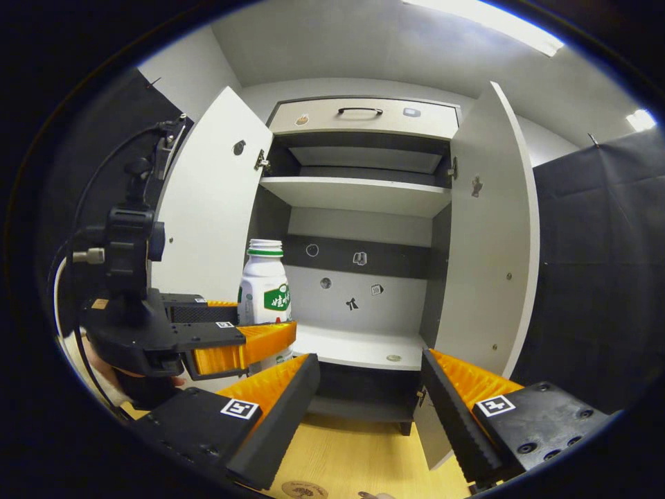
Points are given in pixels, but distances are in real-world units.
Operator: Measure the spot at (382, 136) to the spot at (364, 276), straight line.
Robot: around 18.2 inches
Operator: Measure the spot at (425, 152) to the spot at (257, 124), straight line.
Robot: around 17.3 inches
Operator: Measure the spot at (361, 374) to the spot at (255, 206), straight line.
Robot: around 28.3 inches
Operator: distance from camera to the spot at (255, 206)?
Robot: around 20.8 inches
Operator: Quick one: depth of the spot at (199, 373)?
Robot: around 4.2 inches
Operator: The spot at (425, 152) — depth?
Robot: around 20.0 inches
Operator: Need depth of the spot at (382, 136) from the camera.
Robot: around 18.7 inches
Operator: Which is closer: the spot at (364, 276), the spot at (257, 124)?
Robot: the spot at (257, 124)
